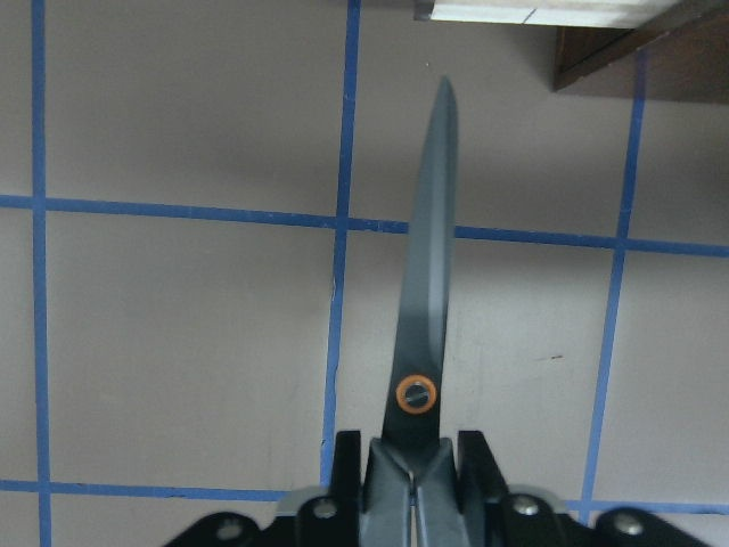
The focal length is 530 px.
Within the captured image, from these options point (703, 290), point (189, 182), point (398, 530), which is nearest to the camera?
point (398, 530)

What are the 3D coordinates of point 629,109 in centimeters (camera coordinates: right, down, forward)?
(21.5, -13.4, 43.4)

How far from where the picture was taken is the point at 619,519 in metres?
0.107

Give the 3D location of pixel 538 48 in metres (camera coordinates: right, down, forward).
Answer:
(0.136, -0.181, 0.424)

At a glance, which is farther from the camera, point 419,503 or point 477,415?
point 477,415

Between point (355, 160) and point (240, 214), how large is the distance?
0.339 feet

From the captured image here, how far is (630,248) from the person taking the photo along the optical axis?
451 millimetres

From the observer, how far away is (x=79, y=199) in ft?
1.376

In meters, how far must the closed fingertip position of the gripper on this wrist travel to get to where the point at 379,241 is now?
0.290

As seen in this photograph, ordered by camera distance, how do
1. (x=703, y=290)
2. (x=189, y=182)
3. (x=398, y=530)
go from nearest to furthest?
1. (x=398, y=530)
2. (x=189, y=182)
3. (x=703, y=290)

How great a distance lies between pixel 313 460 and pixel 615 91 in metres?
0.392

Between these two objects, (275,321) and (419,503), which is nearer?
(419,503)

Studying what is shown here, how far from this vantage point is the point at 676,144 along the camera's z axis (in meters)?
0.440

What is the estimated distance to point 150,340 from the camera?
1.438 ft

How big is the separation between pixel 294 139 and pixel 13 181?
0.224m

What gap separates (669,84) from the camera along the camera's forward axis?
0.382 metres

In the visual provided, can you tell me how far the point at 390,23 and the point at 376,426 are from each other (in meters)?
0.334

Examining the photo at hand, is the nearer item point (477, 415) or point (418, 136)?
point (418, 136)

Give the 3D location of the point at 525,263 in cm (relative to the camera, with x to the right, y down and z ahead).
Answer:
(13.3, -0.8, 44.8)

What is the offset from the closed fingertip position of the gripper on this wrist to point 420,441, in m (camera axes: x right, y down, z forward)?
(0.002, -0.013, -0.019)

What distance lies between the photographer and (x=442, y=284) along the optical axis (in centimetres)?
14.7

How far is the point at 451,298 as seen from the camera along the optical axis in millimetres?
448

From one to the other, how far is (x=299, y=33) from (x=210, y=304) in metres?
0.228

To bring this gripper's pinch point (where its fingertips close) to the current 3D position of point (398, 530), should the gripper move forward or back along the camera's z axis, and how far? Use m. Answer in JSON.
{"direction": "back", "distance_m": 0.032}

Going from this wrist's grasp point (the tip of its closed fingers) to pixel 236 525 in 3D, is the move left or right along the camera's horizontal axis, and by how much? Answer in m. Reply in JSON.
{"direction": "left", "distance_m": 0.038}

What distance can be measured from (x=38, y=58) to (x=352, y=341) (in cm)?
33.1

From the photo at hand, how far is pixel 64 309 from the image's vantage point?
0.431m
